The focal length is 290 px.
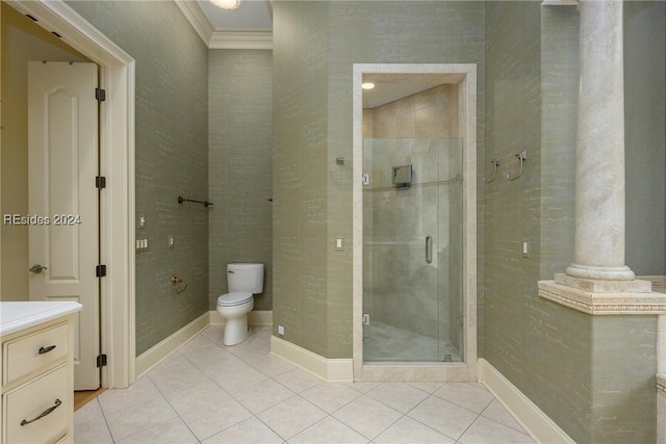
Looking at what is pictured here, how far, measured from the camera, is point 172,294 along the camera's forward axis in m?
2.85

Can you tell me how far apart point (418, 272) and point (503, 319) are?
778mm

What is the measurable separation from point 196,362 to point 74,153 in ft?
6.55

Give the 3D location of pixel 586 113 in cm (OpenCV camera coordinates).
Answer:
(135, -58, 154)

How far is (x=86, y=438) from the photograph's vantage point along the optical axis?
171cm

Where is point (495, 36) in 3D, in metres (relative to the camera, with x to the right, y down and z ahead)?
(1.25, -1.42, 2.21)

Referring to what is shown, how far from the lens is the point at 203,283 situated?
3.49 metres

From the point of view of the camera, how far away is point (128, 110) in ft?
7.43

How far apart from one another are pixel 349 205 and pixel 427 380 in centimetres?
157

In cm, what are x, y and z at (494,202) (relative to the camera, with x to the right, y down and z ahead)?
(124, -15, 221)

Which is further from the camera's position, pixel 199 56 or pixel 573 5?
pixel 199 56

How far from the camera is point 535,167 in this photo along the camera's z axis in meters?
1.80

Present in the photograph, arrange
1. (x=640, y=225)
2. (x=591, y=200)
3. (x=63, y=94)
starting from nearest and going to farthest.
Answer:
(x=591, y=200) → (x=640, y=225) → (x=63, y=94)

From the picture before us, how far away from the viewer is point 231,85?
3.61 m

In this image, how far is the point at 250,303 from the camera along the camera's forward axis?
10.2 ft

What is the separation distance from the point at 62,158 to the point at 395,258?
2796mm

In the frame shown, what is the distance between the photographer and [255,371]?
248 centimetres

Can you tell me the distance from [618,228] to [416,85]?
2.71m

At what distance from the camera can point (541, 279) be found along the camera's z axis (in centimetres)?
177

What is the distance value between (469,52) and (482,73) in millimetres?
200

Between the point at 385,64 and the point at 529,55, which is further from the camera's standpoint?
the point at 385,64

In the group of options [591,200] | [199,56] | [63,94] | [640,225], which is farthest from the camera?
[199,56]

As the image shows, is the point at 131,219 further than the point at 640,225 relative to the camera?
Yes
